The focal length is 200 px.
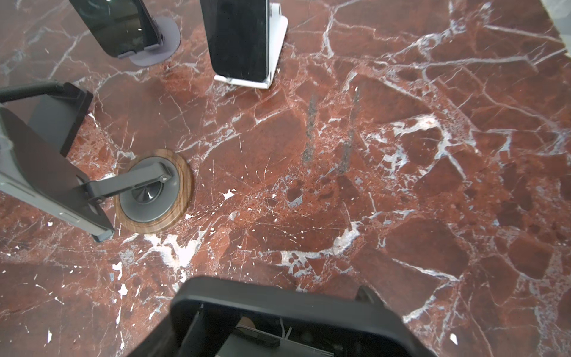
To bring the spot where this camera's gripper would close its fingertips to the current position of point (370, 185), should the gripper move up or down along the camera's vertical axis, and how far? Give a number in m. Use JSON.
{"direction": "up", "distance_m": 0.045}

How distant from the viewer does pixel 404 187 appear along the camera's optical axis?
0.693ft

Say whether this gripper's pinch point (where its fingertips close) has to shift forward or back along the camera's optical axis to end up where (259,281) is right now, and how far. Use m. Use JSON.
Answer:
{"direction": "forward", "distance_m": 0.105}

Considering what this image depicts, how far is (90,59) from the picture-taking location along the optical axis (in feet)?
1.004

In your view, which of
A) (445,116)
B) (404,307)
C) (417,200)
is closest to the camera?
(404,307)

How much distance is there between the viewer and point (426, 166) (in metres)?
0.215

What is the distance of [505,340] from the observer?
0.558 ft

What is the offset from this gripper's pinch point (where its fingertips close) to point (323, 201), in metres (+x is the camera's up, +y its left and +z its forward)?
(0.029, -0.049, 0.120)

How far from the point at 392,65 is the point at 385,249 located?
210 millimetres

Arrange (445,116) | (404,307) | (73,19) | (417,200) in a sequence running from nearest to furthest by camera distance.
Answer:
(404,307), (417,200), (445,116), (73,19)

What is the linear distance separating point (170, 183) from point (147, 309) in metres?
0.122

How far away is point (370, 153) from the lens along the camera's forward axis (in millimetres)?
225

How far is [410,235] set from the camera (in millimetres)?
198

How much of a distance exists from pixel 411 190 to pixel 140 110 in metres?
0.345

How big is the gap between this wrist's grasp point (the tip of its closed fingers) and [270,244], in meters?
0.114

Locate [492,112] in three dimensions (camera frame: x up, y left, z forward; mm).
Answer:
(70, -240, 224)

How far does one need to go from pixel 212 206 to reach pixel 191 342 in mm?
171

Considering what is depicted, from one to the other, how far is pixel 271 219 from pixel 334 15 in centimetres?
27.8

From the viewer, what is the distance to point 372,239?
0.200 metres

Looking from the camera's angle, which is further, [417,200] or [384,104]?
[384,104]

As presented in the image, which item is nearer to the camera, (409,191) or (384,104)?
(409,191)

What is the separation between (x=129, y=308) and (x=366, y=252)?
9.67 inches

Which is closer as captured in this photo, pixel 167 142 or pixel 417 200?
pixel 417 200

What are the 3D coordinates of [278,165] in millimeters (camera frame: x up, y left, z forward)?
(16, 0, 231)

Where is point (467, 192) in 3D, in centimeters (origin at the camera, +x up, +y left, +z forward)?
(-1.2, -19.2, 20.4)

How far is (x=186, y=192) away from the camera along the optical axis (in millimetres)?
226

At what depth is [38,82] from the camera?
0.248m
